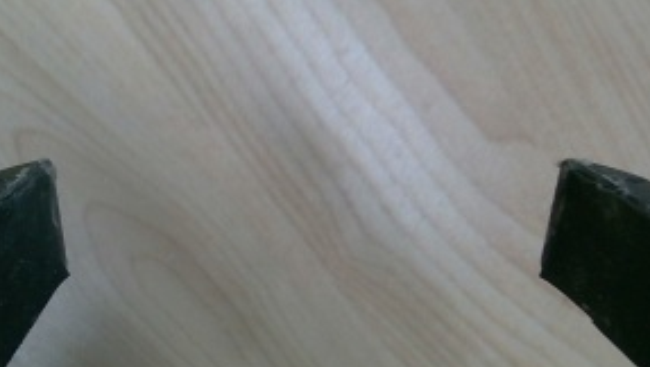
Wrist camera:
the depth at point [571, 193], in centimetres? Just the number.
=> 7.9
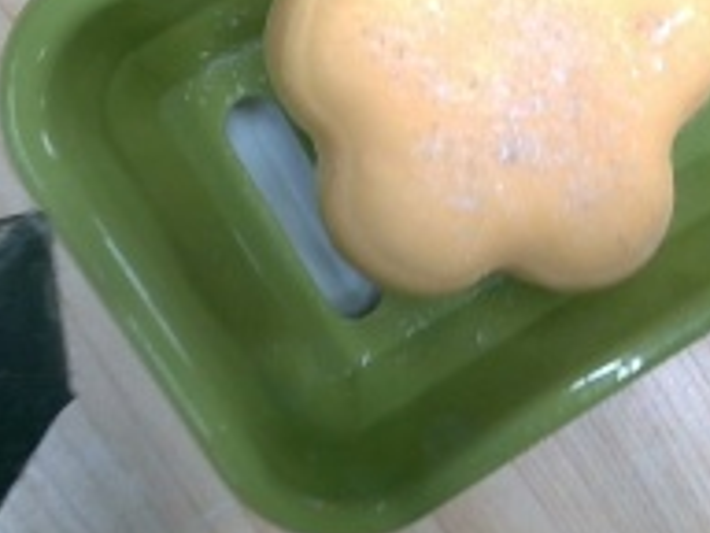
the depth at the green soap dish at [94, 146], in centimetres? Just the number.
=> 11.3
